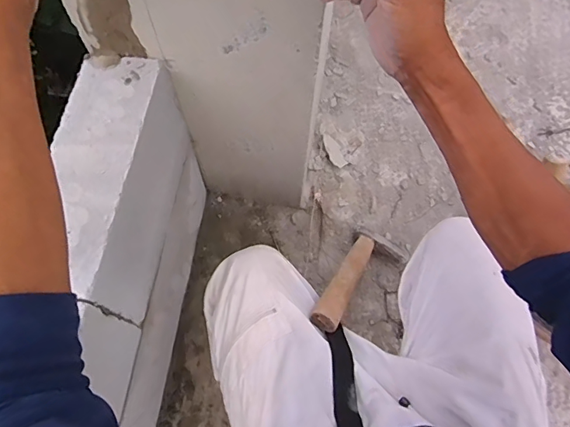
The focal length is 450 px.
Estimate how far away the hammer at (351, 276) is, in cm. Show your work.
Edge pixels: (310, 320), (391, 241)
Physical size across the view ~ 19.8 cm
Size in the image = sqrt((391 - 310)**2 + (320 - 241)**2) = 113 px
Distance = focal length * physical size / size in the image = 450 * 19.8 / 113 = 78.8 cm
